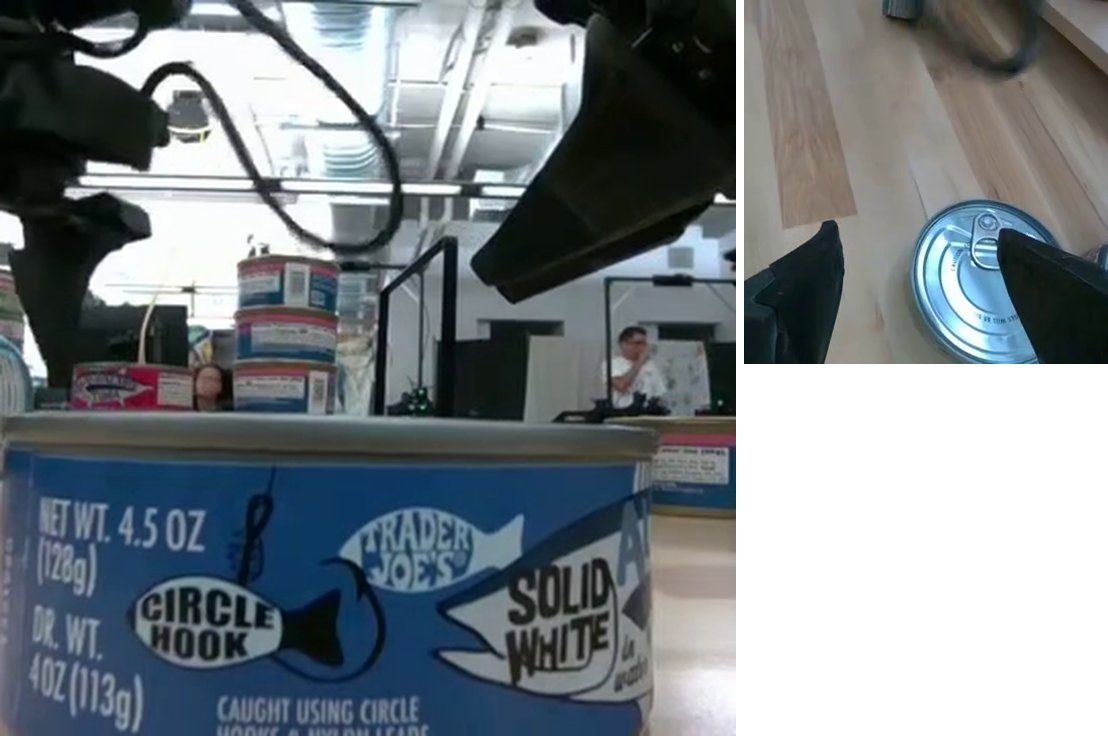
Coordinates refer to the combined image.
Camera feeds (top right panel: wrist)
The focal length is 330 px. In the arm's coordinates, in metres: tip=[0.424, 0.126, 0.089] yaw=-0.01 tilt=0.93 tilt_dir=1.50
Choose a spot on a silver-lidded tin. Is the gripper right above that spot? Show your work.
Silver-lidded tin: pixel (982, 268)
Spot straight below the gripper: (907, 289)
Offset right in the image ≈ 0.039 m
Offset up in the image ≈ 0.010 m
Image right, in the arm's axes = (cos(yaw), sin(yaw)) = (cos(-0.01), sin(-0.01)) = (1.000, -0.010)
Image up, in the arm's axes = (-sin(yaw), cos(yaw)) = (0.010, 1.000)
Move = offset right · image right + offset up · image up = 0.039 · (1.000, -0.010) + 0.010 · (0.010, 1.000) = (0.039, 0.010) m
Goal = tip + move = (0.424, 0.126) + (0.039, 0.010) = (0.463, 0.136) m
Length of the move = √(0.039² + 0.010²) = 0.040 m
Lined up (within 0.02 m)? 0.040 ≥ 0.02, so no
